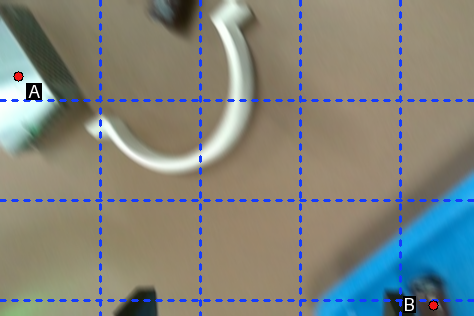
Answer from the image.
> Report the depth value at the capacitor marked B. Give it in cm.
28.9
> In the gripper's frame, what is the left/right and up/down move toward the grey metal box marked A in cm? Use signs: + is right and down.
-26.1, -13.1
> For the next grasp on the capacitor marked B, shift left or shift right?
right
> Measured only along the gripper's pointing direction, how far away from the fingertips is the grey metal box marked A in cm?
22.1
